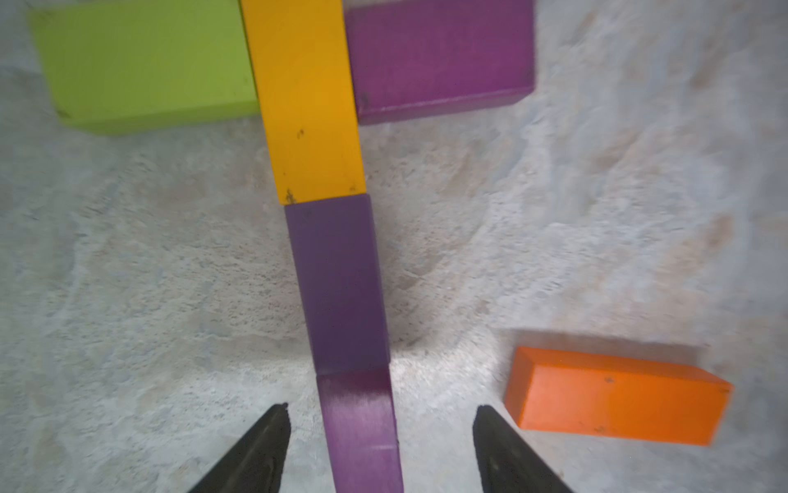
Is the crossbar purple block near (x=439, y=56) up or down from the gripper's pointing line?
Up
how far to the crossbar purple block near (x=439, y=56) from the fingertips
Approx. 0.111m
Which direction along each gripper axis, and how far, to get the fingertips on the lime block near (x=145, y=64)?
0.070m to the left, then 0.100m up, then 0.035m forward
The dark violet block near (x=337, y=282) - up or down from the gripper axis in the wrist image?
Up
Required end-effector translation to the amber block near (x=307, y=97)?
0.023m to the left, then 0.091m up, then 0.034m forward
